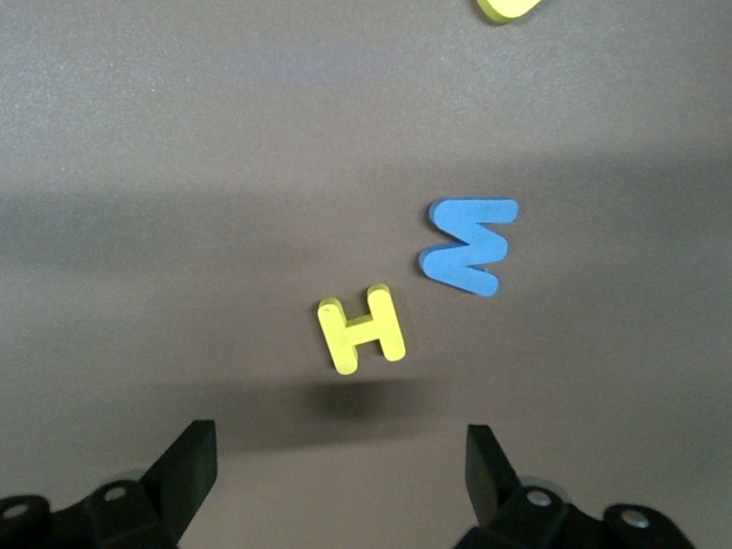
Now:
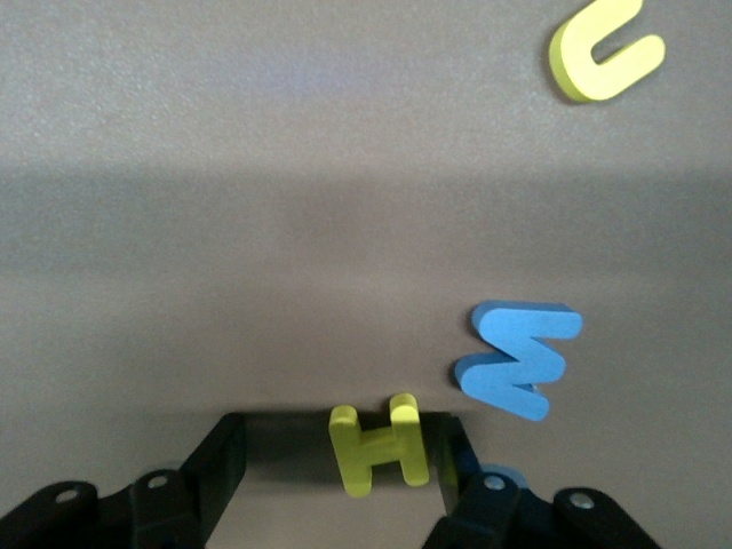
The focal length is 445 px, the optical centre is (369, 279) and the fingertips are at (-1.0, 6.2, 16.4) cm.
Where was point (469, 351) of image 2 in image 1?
[429, 243]
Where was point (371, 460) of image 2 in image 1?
[355, 340]
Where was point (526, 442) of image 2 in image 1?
[484, 319]
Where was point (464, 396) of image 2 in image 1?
[428, 282]
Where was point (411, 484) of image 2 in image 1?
[390, 359]
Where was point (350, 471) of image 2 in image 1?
[338, 351]
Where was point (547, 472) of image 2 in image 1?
[503, 345]
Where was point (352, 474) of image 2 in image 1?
[340, 352]
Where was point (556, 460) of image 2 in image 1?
[510, 333]
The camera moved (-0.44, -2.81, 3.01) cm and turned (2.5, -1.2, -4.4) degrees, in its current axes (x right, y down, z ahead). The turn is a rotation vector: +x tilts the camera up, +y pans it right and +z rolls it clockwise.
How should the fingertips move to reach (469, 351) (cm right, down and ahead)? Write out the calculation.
Same point in image 1: (429, 243)
Lens distortion: small
Corrected for the turn = (429, 243) rotated by (-2.5, 1.2, 4.4) degrees = (440, 267)
Shift in y = 267 - 351 = -84 px
Pixels from centre = 267 - 279 = -12 px
Depth = (focal length * move down - pixels from centre * move ahead) / shift = (445 * (-2.81) - (-12) * 3.01) / (-84) = (-1250.45 - (-36.12)) / (-84) = -1214.33 / (-84) = 14.5 cm
Right of the camera = (x - centre x) * depth / focal length = (469 - 369) * 14.5 / 445 = 3.3 cm
Down from the camera = (y - centre y) * depth / focal length = (351 - 279) * 14.5 / 445 = 2.3 cm
From the fingertips = (right, down, depth) - fingertips = (3.3, 2.3, 14.5) - (-1.0, 6.2, 16.4) = (4.3, -3.9, -1.9) cm
Between the fingers? no
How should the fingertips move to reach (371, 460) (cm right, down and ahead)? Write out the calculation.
Same point in image 1: (355, 340)
Lens distortion: small
Corrected for the turn = (355, 340) rotated by (-2.5, 1.2, 4.4) degrees = (359, 359)
Shift in y = 359 - 460 = -101 px
Pixels from centre = 359 - 279 = 80 px
Depth = (focal length * move down - pixels from centre * move ahead) / shift = (445 * (-2.81) - 80 * 3.01) / (-101) = (-1250.45 - 240.8) / (-101) = -1491.25 / (-101) = 14.8 cm
Right of the camera = (x - centre x) * depth / focal length = (371 - 369) * 14.8 / 445 = 0.1 cm
Down from the camera = (y - centre y) * depth / focal length = (460 - 279) * 14.8 / 445 = 6.0 cm
From the fingertips = (right, down, depth) - fingertips = (0.1, 6.0, 14.8) - (-1.0, 6.2, 16.4) = (1.1, -0.2, -1.6) cm
Between the fingers? yes
